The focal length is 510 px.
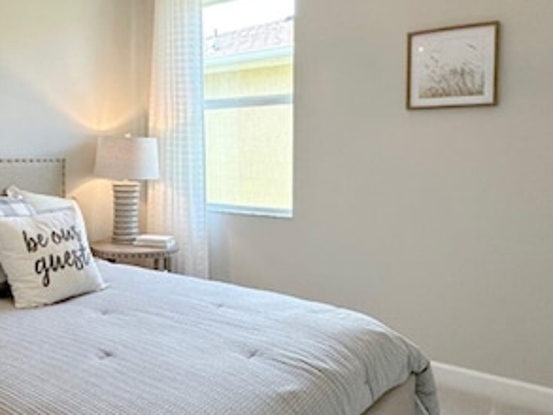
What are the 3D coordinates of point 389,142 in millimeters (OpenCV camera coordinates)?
(578, -356, 2795)

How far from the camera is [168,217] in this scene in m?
3.38

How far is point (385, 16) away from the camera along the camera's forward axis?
2.73 metres

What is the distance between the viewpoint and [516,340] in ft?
8.63

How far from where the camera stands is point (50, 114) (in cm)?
298

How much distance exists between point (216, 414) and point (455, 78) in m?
2.06

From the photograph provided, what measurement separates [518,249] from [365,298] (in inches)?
31.5

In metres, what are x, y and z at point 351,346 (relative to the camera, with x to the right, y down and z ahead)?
(0.22, 0.42, 1.66)

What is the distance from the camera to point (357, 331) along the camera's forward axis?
1.77 meters

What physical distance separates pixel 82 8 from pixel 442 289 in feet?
8.91

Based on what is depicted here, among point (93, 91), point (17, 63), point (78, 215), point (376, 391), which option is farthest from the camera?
point (93, 91)

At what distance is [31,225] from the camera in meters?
1.93

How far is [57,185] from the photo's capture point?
3.00 meters

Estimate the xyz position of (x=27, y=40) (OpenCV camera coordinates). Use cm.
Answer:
(-149, -99, 277)

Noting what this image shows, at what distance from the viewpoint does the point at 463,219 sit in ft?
8.78

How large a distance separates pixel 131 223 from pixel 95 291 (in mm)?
1148

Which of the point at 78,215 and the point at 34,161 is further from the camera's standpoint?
the point at 34,161

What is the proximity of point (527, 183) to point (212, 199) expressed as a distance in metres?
1.85

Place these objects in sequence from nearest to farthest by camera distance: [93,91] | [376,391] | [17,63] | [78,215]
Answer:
[376,391]
[78,215]
[17,63]
[93,91]

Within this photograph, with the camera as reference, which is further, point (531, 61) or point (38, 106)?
point (38, 106)

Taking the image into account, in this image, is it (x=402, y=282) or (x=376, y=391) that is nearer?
(x=376, y=391)

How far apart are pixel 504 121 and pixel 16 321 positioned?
228 centimetres

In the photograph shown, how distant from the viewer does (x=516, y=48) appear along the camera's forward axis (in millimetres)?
2482
